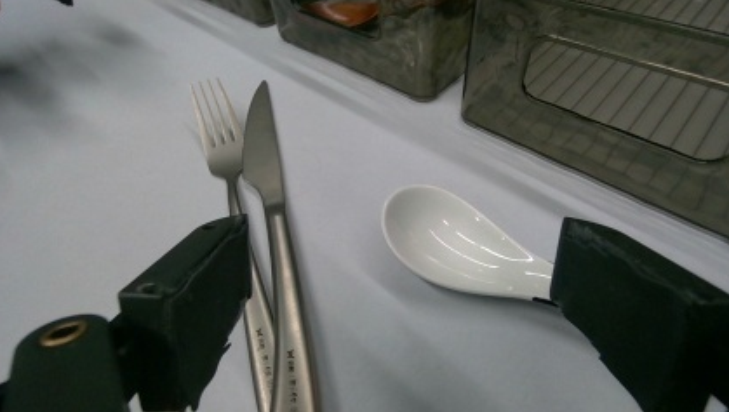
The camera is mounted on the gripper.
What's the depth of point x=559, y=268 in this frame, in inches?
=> 3
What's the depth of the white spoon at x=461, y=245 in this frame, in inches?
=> 6
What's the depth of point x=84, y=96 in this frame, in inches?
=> 11
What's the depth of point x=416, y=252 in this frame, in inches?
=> 6
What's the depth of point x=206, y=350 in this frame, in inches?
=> 3
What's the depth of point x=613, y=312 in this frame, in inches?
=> 3
